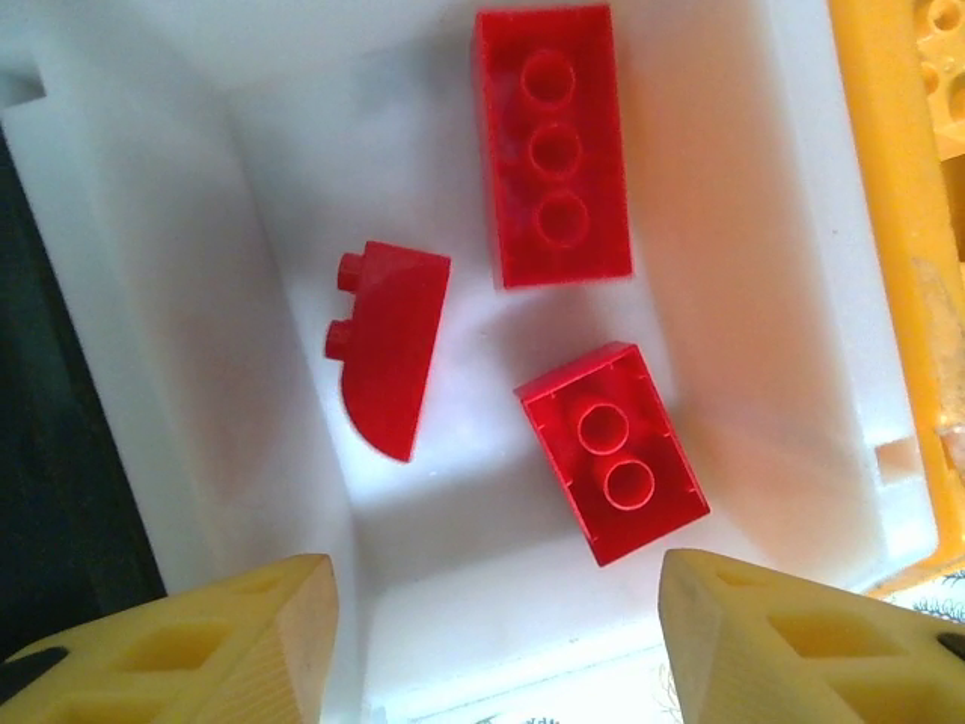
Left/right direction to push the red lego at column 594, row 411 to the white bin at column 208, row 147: left.
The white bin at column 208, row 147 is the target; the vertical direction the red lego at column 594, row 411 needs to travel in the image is up.
